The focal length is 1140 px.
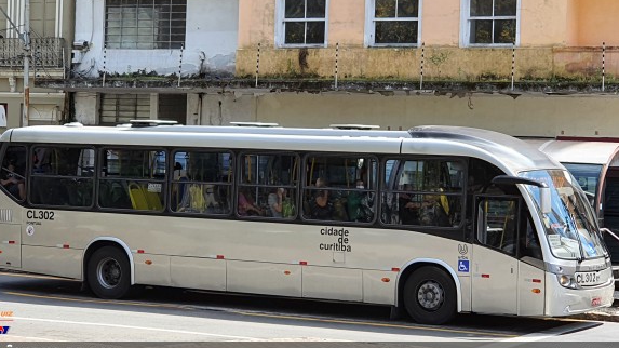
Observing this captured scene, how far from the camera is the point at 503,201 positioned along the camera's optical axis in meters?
16.0

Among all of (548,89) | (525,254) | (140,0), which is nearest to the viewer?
(525,254)

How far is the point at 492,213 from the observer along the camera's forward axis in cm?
1612

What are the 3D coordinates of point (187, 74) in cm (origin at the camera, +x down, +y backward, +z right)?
(-278, -3173, -340)

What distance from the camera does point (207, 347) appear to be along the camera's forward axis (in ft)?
41.7

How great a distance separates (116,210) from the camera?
62.1 feet

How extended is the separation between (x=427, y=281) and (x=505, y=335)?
57.6 inches

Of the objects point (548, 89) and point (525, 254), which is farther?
point (548, 89)

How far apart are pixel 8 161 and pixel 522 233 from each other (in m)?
9.31

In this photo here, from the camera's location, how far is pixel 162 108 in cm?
3243

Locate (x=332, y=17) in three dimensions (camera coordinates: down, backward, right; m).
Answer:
(-4.00, -29.25, 0.58)

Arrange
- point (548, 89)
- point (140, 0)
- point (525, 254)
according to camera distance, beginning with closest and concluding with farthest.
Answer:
point (525, 254), point (548, 89), point (140, 0)

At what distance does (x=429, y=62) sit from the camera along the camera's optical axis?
28.2 meters

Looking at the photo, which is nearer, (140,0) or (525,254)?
(525,254)

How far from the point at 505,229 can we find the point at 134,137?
6.48m

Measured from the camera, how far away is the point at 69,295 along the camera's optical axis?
1959 cm

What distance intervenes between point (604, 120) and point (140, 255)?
13.0 meters

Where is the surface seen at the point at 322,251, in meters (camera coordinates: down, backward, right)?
(1.16, -17.15, 0.19)

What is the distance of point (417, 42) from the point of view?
93.5 feet

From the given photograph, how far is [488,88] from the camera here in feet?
89.2

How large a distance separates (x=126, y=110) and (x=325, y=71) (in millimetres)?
6700

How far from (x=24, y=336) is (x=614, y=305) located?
31.5ft

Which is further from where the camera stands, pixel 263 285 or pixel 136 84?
pixel 136 84
